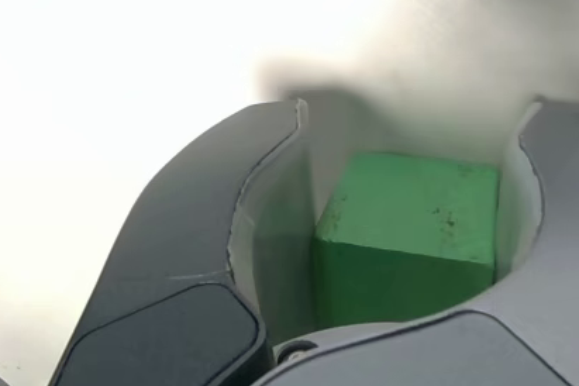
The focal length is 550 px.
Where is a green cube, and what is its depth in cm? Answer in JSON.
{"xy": [405, 228], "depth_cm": 11.9}
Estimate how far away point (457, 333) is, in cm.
6.0
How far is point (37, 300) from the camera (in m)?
0.252
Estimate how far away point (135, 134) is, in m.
0.180
